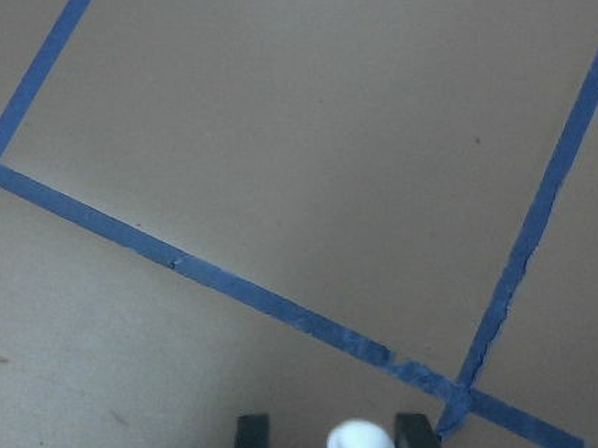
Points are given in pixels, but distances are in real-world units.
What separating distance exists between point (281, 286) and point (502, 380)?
104mm

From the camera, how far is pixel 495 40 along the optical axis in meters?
0.319

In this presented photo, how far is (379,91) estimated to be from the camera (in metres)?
0.314

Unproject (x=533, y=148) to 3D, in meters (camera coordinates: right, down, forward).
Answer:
(0.109, -0.035, 0.309)

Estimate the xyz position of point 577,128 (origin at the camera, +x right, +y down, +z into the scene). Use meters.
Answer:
(0.130, -0.044, 0.310)

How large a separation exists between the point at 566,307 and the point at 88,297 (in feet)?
0.700

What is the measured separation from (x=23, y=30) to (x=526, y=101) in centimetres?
24.7

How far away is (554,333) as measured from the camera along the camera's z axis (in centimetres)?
29.3

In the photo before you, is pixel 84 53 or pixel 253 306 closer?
pixel 253 306

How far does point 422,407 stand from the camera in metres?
0.287

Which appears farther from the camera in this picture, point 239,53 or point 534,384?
point 239,53

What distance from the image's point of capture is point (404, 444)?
0.145 m

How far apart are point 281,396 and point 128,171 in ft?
0.411

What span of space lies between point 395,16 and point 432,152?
0.071 meters

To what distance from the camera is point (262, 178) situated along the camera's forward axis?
1.006 feet

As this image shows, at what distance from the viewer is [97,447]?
0.285m

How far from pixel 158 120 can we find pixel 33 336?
0.115 m

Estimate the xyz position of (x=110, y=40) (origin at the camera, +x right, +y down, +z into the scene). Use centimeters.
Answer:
(-9.3, -9.0, 32.1)

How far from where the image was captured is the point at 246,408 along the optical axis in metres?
0.287

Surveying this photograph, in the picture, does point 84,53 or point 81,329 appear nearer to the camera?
point 81,329

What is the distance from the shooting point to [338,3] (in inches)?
12.73
